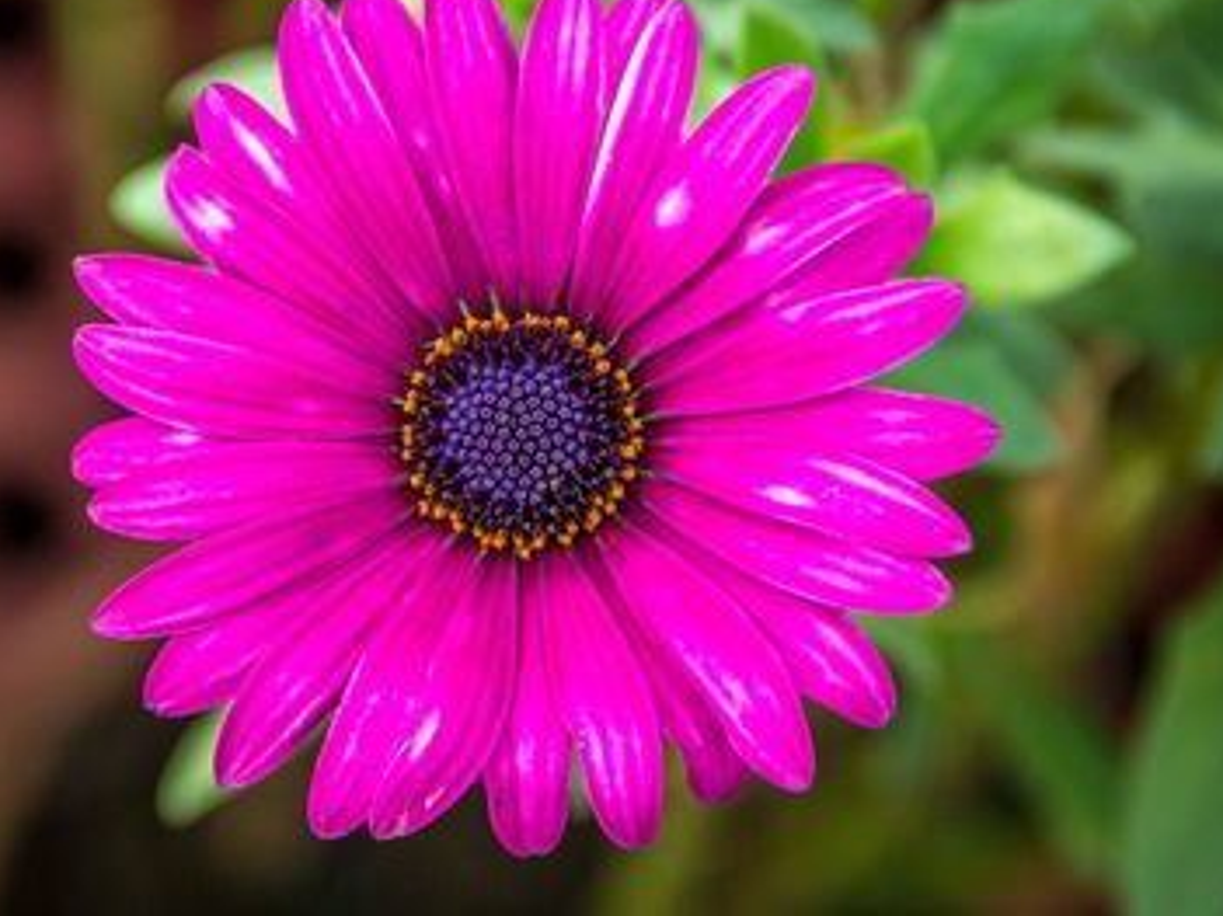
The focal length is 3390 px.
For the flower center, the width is 0.7 inches.
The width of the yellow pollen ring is 0.7 inches.
